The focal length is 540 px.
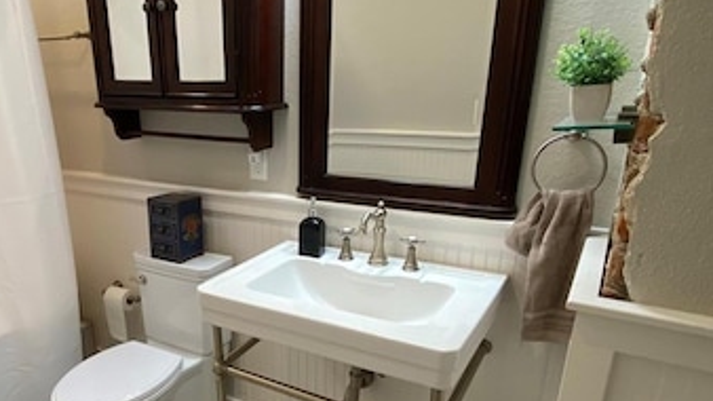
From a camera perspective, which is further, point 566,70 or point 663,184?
point 566,70

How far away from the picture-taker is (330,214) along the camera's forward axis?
5.21ft

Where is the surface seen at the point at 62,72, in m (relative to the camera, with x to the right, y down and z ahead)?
(-1.10, -0.48, 1.92)

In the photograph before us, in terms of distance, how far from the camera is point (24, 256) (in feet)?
5.28

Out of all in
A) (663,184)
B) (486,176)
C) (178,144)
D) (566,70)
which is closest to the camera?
(663,184)

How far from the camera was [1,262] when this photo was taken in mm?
1543

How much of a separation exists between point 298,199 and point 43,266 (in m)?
0.92

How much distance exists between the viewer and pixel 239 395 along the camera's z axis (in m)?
1.89

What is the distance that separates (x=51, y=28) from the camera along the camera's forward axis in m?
1.87

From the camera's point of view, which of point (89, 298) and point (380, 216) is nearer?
point (380, 216)

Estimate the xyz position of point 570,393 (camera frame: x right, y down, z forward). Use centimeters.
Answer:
(32, 31, 91)

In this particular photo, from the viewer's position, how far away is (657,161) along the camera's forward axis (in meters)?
0.84

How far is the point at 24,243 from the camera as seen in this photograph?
5.28ft

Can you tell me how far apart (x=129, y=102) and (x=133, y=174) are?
0.33 meters

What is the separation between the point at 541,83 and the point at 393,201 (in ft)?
1.39

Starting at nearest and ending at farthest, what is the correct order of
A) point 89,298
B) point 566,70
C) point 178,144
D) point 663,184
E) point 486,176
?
1. point 663,184
2. point 566,70
3. point 486,176
4. point 178,144
5. point 89,298

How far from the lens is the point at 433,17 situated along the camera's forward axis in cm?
143

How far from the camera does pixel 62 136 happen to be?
2.00 m

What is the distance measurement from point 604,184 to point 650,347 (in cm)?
54

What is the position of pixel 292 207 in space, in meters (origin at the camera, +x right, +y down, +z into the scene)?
(-0.20, 0.02, 1.62)

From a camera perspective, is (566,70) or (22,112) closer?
(566,70)

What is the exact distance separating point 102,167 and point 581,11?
1.56m

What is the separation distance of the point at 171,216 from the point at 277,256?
0.39m
